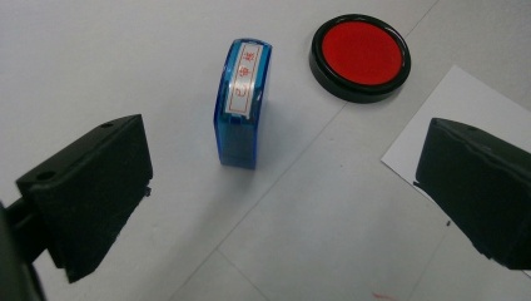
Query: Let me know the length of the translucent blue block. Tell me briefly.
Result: I'd put the translucent blue block at 6.8 centimeters.
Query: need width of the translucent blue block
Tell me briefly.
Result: Probably around 1.8 centimeters.
